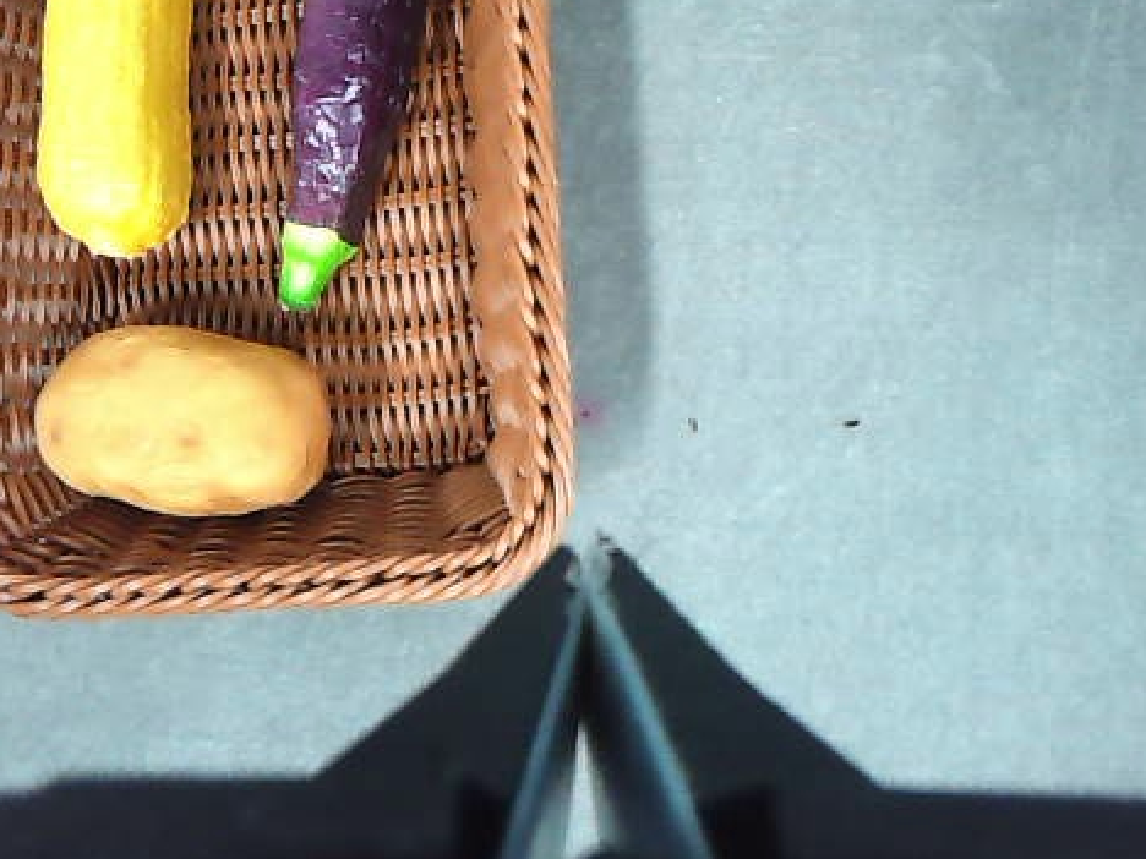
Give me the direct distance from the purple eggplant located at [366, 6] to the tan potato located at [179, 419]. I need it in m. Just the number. 0.137
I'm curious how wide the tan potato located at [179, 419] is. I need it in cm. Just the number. 5.6
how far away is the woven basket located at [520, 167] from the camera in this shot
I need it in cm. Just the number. 30.6
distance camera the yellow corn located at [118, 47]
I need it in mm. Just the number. 341
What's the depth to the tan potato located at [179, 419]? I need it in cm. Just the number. 32.2
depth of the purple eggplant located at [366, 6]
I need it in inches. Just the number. 13.4
